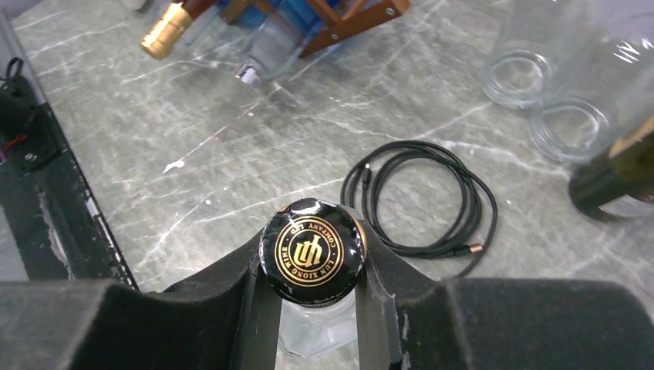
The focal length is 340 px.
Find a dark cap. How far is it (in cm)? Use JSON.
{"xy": [311, 242], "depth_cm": 9.3}
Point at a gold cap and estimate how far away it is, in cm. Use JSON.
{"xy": [176, 21], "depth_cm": 38.2}
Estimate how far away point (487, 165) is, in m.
0.424
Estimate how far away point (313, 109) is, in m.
0.486
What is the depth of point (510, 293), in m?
0.033
